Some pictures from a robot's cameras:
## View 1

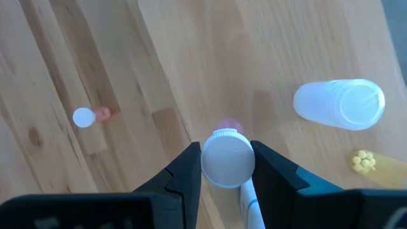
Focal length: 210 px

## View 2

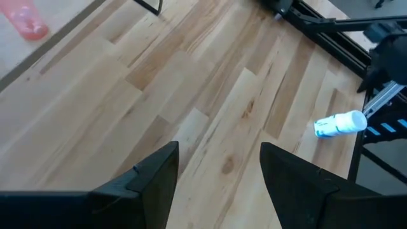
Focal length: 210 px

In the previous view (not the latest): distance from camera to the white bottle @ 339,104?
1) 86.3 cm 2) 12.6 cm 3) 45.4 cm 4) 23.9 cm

2

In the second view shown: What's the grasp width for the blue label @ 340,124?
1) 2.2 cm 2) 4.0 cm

2

